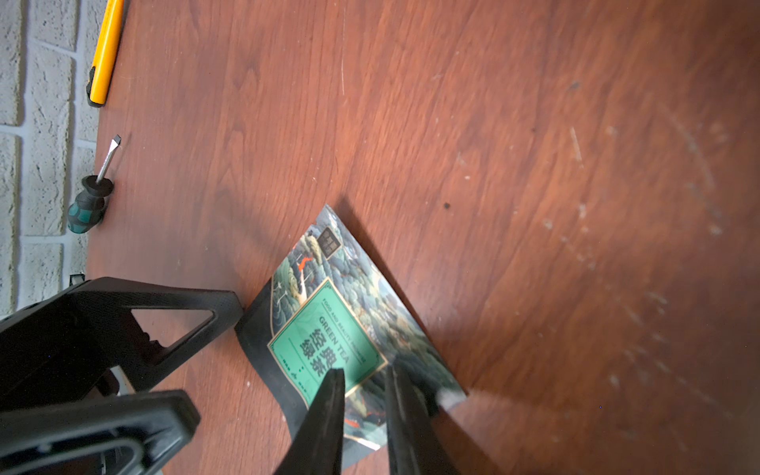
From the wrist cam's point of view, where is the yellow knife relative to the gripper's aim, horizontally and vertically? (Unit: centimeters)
30.3 cm to the left, 11.7 cm up.
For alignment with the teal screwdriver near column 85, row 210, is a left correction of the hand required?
Yes.
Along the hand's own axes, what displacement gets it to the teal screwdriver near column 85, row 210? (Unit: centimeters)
34.4 cm to the left, 3.4 cm down, 23.6 cm forward.
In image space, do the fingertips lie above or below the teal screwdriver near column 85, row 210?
Below.
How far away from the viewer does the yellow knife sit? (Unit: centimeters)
30.4 cm.
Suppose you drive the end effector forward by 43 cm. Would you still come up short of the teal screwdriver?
No.
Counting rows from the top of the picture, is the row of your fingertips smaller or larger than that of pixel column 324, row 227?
Larger.
